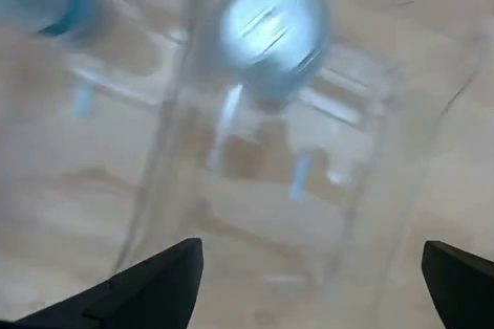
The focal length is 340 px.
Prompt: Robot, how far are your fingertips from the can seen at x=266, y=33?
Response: 12 cm

